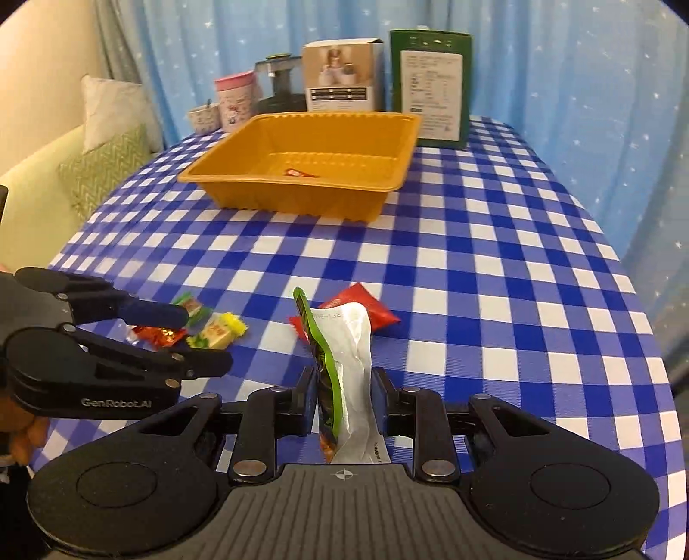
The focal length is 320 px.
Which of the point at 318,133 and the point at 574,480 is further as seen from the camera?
the point at 318,133

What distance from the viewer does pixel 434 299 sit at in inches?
10.15

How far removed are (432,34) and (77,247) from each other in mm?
630

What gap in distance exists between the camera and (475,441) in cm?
7.5

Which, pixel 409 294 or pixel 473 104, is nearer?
pixel 409 294

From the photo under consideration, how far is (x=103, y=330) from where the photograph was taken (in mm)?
258

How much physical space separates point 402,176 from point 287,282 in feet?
0.474

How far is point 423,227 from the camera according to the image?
32.6cm

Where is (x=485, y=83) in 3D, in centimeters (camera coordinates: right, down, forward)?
(33.5, -51.0, 58.5)

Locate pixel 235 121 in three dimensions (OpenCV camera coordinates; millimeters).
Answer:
(-247, -402, 624)

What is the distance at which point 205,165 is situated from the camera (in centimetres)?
36.7

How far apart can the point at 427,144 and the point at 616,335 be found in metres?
0.404

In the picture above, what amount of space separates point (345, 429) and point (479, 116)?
0.778 meters

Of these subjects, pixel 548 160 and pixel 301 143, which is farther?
pixel 548 160

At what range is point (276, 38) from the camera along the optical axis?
0.701 metres

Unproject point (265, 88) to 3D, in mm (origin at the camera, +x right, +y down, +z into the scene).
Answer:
(-176, -467, 592)

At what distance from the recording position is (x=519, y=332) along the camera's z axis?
0.226 m

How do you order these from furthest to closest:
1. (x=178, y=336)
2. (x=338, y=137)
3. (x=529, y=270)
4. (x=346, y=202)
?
(x=338, y=137) → (x=346, y=202) → (x=529, y=270) → (x=178, y=336)

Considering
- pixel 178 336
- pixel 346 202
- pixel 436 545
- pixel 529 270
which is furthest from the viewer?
pixel 346 202

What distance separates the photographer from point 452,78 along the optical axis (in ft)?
1.259

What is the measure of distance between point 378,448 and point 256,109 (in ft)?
2.458

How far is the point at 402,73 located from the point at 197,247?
1.257 ft

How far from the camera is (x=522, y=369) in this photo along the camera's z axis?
20.3 cm
